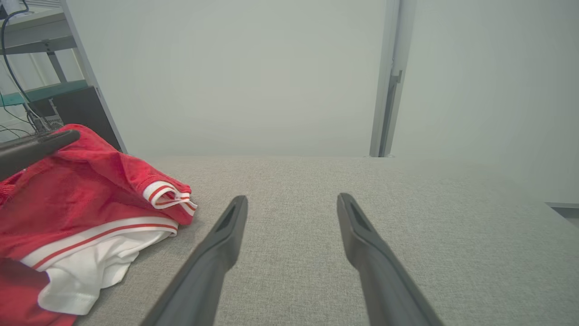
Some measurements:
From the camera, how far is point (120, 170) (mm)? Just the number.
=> 222
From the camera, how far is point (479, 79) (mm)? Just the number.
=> 583
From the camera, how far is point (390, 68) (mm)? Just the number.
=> 624
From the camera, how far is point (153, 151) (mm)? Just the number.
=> 793
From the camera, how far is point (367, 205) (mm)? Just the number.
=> 312
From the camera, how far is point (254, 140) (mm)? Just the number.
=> 755
